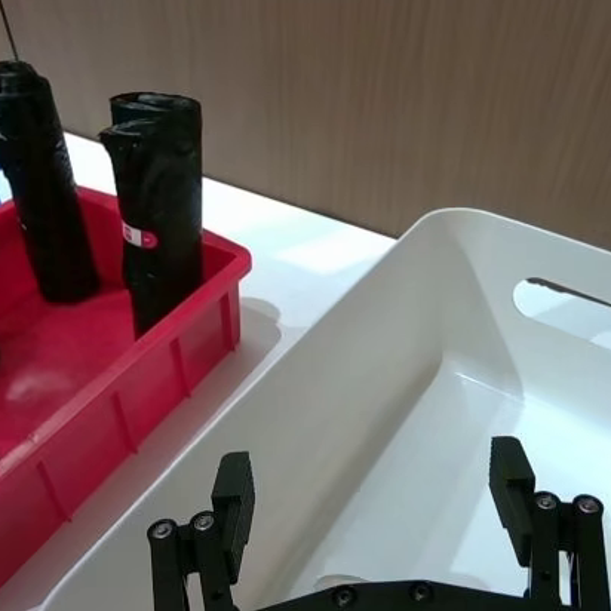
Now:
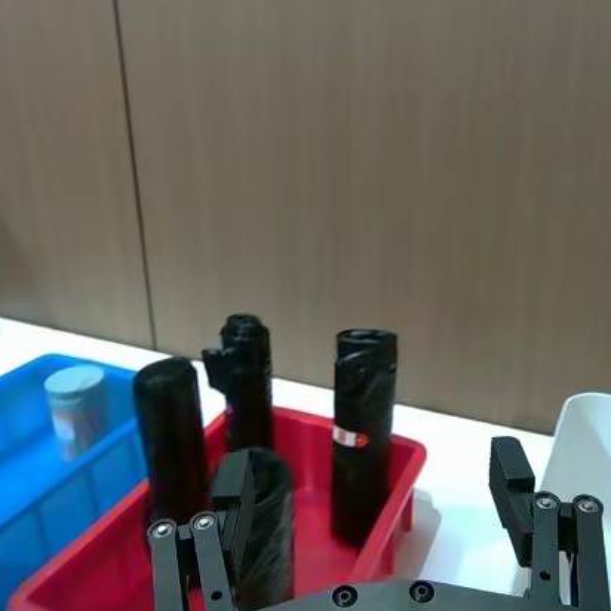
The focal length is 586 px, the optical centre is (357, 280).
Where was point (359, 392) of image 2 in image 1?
[136, 176]
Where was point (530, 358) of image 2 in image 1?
[438, 161]
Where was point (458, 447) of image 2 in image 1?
[340, 260]
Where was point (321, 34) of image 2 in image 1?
out of view
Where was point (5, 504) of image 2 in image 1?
out of view
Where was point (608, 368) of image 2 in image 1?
[530, 183]
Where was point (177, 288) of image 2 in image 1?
[43, 42]
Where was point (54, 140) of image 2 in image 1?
out of view
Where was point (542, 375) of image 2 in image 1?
[450, 185]
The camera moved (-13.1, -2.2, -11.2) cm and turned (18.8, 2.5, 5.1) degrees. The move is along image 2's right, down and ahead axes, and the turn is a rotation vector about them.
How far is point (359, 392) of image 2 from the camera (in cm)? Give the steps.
Same point in image 1: (136, 176)
Lens distortion: small
Without the rotation = (136, 176) rotated by (-18.8, -2.5, -5.1) degrees = (106, 391)
Disparity in x = 106 - 359 = -253 px
Pixels from centre = 106 - 357 = -251 px
Depth = (focal length * move right - pixels from centre * move ahead) / disparity = (586 * (-13.1) - (-251) * (-11.2)) / (-253) = (-7676.6 - 2811.2) / (-253) = -10487.8 / (-253) = 41.5 cm
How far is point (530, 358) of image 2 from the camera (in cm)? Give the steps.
Same point in image 1: (438, 161)
Lens distortion: small
Without the rotation = (438, 161) rotated by (-18.8, -2.5, -5.1) degrees = (409, 350)
Disparity in x = 409 - 530 = -121 px
Pixels from centre = 409 - 357 = 52 px
Depth = (focal length * move right - pixels from centre * move ahead) / disparity = (586 * (-13.1) - 52 * (-11.2)) / (-121) = (-7676.6 - (-582.4)) / (-121) = -7094.2 / (-121) = 58.6 cm
